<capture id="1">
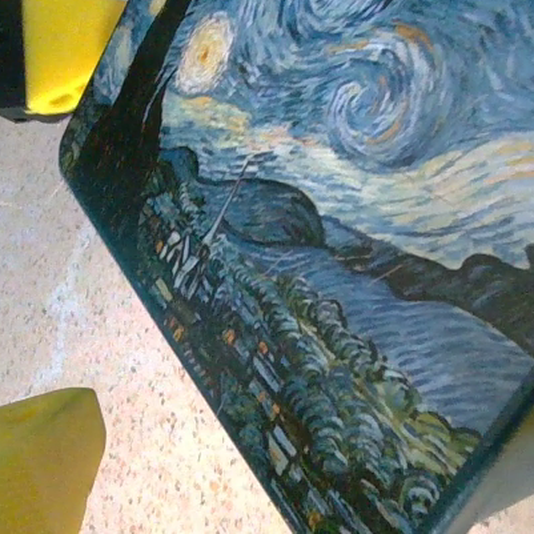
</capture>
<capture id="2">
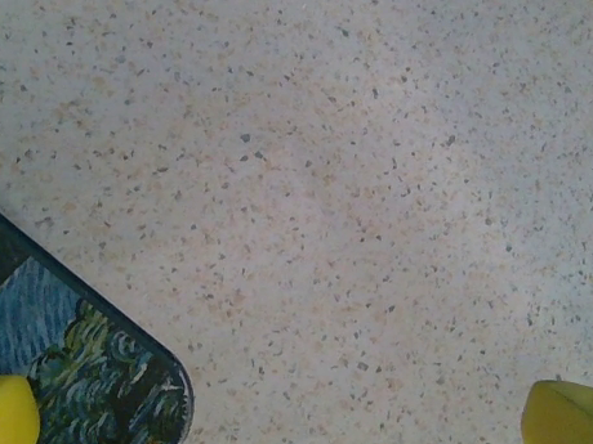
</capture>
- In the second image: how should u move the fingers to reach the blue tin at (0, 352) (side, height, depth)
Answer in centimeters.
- left by 5.3 cm; up by 0.7 cm; forward by 0.5 cm
